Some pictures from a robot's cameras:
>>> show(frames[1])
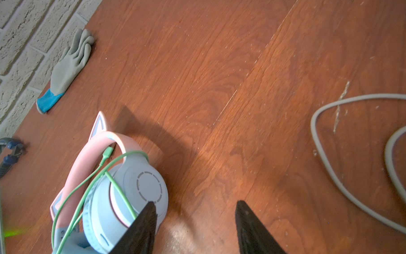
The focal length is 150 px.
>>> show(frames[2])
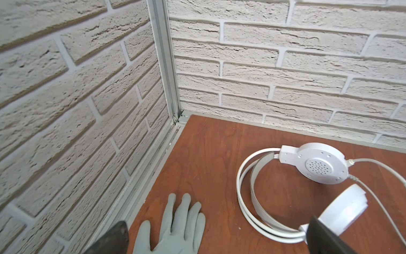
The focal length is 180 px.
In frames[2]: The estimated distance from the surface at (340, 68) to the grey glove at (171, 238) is 505 millimeters.
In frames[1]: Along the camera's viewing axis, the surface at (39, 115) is 388 millimeters out.
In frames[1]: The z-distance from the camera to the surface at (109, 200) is 132 millimeters.
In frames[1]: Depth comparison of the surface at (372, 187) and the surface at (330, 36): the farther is the surface at (330, 36).
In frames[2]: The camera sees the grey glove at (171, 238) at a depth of 318 millimeters.
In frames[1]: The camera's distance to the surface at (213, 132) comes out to 195 millimeters.
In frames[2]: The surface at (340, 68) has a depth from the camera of 409 millimeters.
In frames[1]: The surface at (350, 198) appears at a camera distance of 135 millimeters.
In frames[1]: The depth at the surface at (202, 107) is 211 millimeters.
